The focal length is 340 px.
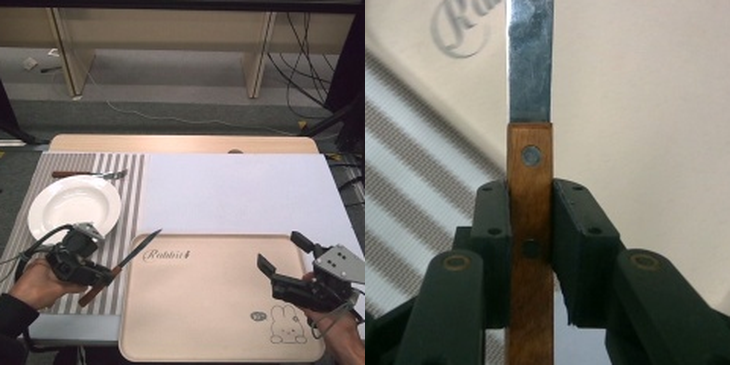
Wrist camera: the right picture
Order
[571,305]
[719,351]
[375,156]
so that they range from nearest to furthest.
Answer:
[719,351], [571,305], [375,156]

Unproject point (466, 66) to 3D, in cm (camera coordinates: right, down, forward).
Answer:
(-4.2, -6.0, 17.4)

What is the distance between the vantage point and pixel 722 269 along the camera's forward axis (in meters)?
0.207

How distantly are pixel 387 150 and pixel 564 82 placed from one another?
0.330 feet

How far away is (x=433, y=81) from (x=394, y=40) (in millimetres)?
28

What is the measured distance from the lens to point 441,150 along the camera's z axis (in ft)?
0.537

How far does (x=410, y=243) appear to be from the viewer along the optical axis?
0.153m

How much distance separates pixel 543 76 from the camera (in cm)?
9.1

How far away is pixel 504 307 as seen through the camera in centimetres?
7.3

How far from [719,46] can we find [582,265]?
21.8 cm

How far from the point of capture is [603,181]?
0.190m

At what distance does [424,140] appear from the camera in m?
0.161

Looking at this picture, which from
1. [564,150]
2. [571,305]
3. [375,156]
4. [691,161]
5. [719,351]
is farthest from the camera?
[691,161]

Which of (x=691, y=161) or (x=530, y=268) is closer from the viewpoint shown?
(x=530, y=268)

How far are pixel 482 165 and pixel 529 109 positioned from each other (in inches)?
3.30

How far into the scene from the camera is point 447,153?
0.539 feet

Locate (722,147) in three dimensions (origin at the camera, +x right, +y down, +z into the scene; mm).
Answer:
(104, -21, 221)

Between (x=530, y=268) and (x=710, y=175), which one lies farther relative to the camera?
(x=710, y=175)

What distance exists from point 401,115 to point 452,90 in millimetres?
28

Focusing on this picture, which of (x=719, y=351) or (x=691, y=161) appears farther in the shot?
(x=691, y=161)

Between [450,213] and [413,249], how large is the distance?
0.024 m

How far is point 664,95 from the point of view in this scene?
21.3cm

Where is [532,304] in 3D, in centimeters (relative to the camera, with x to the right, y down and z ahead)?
(-0.4, 3.3, 9.1)
